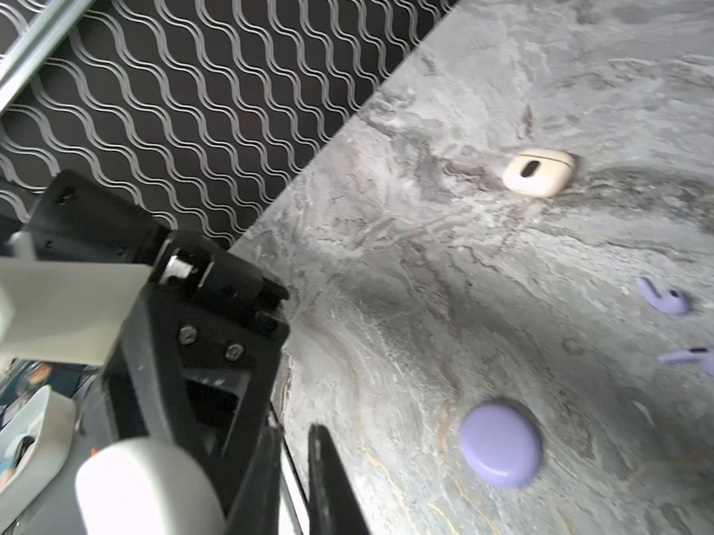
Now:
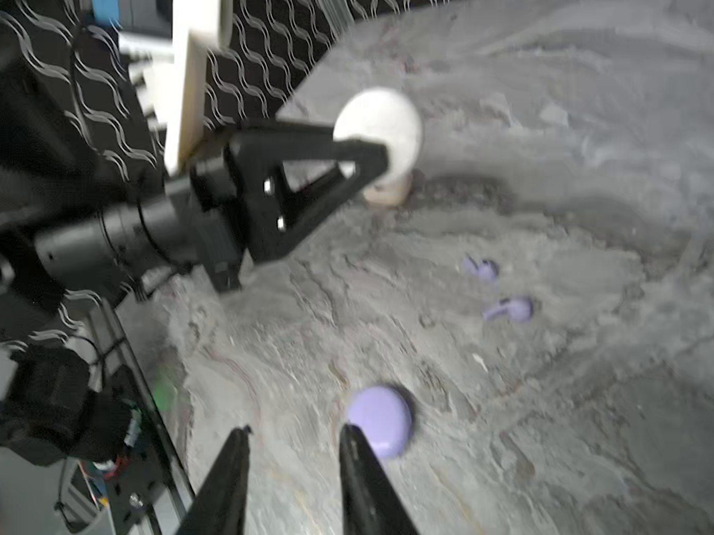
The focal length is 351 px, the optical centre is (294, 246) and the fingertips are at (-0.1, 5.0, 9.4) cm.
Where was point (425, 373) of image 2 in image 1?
[563, 406]
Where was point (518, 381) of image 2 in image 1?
[701, 451]
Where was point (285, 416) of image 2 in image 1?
[386, 406]
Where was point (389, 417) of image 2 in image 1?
[512, 443]
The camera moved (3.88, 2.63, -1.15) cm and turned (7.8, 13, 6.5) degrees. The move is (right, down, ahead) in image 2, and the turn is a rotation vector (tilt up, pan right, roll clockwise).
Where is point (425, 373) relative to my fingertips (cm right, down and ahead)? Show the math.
Match in image 1: (563, 406)
Lens distortion: small
Without the rotation = (563, 406) rotated by (-7.8, -13, -6.5) degrees = (482, 414)
Disparity in x = 482 - 425 = 57 px
Pixels from centre = 482 - 294 = 188 px
Depth = (focal length × move right - pixels from centre × move ahead) / disparity = (351 × 3.88 - 188 × (-1.15)) / 57 = (1361.88 - (-216.2)) / 57 = 1578.08 / 57 = 27.7 cm
Right of the camera ≈ 10.5 cm
Down from the camera ≈ 9.5 cm
Offset = (right, down, depth) - fingertips = (10.5, 9.5, 27.7) - (-0.1, 5.0, 9.4) = (10.6, 4.5, 18.3) cm
Between the fingers? no
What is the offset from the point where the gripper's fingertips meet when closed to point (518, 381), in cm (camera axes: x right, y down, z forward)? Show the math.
Match in image 1: (701, 451)
Lens distortion: small
Without the rotation = (701, 451) rotated by (-7.8, -13, -6.5) degrees = (590, 430)
Disparity in x = 590 - 518 = 72 px
Pixels from centre = 590 - 294 = 296 px
Depth = (focal length × move right - pixels from centre × move ahead) / disparity = (351 × 3.88 - 296 × (-1.15)) / 72 = (1361.88 - (-340.4)) / 72 = 1702.28 / 72 = 23.6 cm
Right of the camera ≈ 15.2 cm
Down from the camera ≈ 8.6 cm
Offset = (right, down, depth) - fingertips = (15.2, 8.6, 23.6) - (-0.1, 5.0, 9.4) = (15.3, 3.6, 14.2) cm
Between the fingers? no
